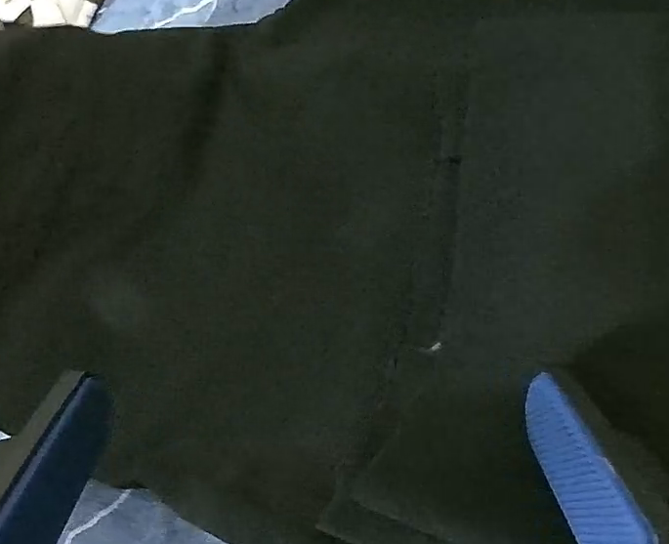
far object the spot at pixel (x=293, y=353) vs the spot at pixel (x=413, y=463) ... spot at pixel (x=293, y=353)
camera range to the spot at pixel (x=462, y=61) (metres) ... 0.163
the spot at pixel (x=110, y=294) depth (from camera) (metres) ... 0.212
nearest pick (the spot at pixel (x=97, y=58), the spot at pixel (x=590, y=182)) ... spot at pixel (x=590, y=182)
